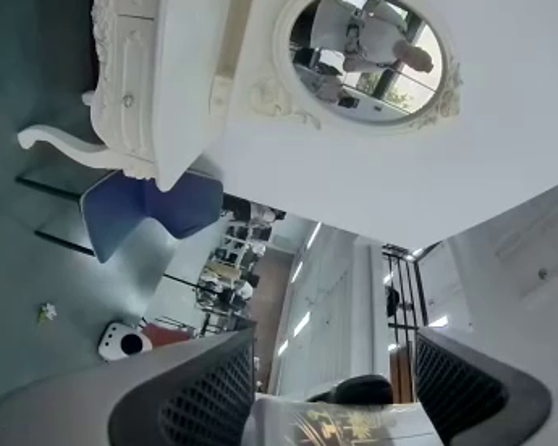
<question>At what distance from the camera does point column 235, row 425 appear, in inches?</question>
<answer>3</answer>
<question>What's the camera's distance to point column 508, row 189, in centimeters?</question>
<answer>84</answer>
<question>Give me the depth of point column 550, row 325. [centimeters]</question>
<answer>220</answer>
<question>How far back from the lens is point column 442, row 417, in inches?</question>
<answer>2</answer>
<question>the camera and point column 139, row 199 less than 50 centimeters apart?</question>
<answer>nope</answer>
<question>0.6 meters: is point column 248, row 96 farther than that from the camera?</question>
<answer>yep</answer>
